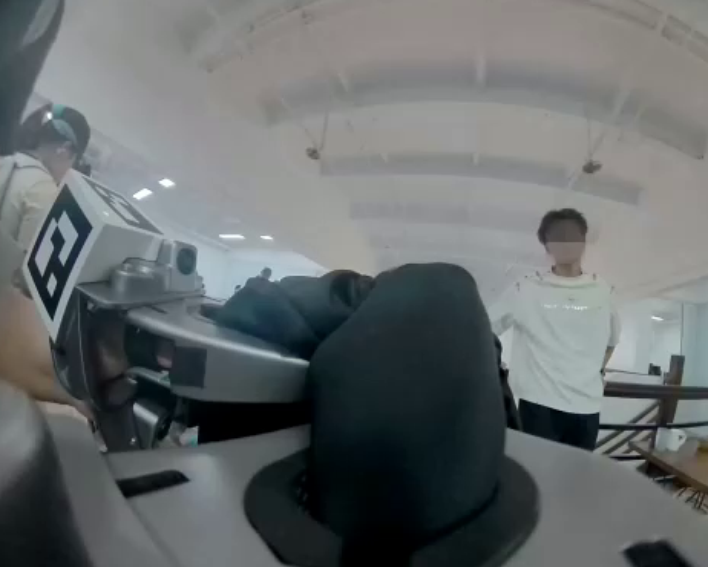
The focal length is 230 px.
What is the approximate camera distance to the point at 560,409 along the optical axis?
0.579m

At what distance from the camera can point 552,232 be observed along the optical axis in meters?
0.771

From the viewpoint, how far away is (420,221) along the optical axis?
4776mm

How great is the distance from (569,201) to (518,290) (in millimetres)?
3430

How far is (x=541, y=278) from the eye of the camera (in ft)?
2.748

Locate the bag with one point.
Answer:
[403, 400]

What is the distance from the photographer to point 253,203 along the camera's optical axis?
15.657ft

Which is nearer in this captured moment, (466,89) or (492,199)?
(466,89)

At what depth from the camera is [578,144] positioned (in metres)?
1.735

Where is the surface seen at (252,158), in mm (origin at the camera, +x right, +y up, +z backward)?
(-1777, 2089, -3666)

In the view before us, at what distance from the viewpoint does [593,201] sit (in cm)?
232.8

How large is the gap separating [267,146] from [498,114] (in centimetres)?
331.8

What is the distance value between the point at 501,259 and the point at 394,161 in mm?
3636

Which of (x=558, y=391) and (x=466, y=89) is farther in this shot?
(x=466, y=89)

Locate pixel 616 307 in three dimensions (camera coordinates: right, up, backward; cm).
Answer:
(116.6, -9.3, -62.9)

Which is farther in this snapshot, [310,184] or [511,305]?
[310,184]

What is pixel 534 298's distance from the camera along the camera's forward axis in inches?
32.82

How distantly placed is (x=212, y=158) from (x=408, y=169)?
3.341 metres
